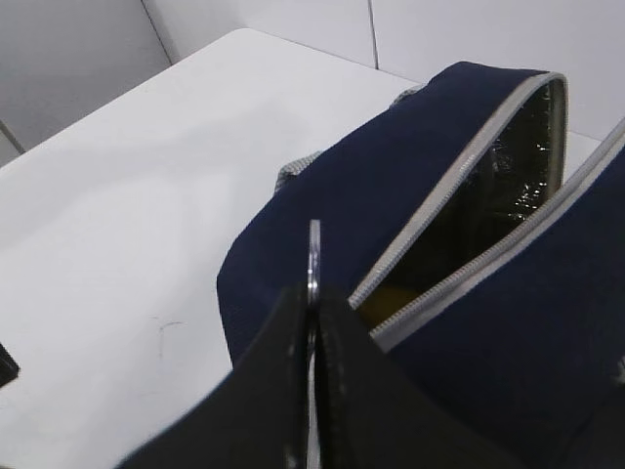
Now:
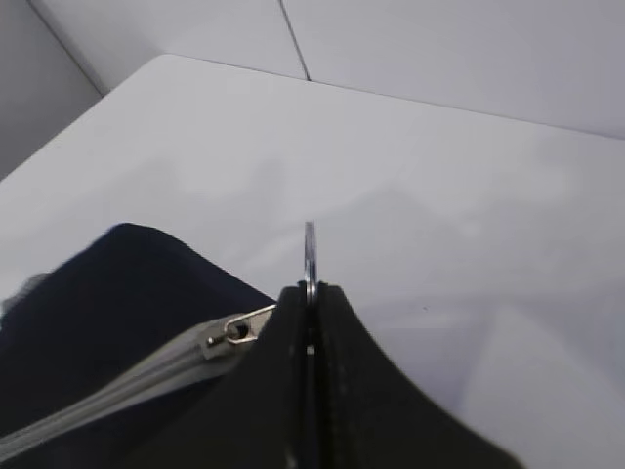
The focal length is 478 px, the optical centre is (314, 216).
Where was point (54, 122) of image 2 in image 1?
[121, 75]
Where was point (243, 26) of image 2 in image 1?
[329, 13]
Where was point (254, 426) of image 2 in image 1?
on the gripper
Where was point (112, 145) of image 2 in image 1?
[194, 96]
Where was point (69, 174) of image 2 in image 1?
[154, 114]
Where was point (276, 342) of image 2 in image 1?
on the gripper
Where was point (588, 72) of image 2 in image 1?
out of view
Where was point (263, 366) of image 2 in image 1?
on the gripper
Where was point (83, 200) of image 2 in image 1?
[166, 137]
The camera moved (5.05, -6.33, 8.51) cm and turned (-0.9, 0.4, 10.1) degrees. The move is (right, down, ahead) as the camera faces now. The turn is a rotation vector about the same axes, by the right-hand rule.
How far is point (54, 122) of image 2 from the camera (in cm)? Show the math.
Match in image 1: (121, 75)
Lens distortion: small
Without the rotation = (121, 75) rotated by (0.9, -0.4, -10.1) degrees = (94, 103)
Parallax in x = 94 - 54 = 40 px
Pixels from centre = 94 - 314 = -220 px
Depth = (focal length * move right - pixels from centre * move ahead) / parallax = (478 * 5.05 - (-220) * 8.51) / 40 = (2413.9 - (-1872.2)) / 40 = 4286.1 / 40 = 107.2 cm
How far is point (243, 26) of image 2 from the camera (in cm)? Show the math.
Match in image 1: (329, 13)
Lens distortion: small
Without the rotation = (329, 13) rotated by (0.9, -0.4, -10.1) degrees = (289, 5)
Parallax in x = 289 - 243 = 46 px
Pixels from centre = 289 - 314 = -25 px
Depth = (focal length * move right - pixels from centre * move ahead) / parallax = (478 * 5.05 - (-25) * 8.51) / 46 = (2413.9 - (-212.75)) / 46 = 2626.65 / 46 = 57.1 cm
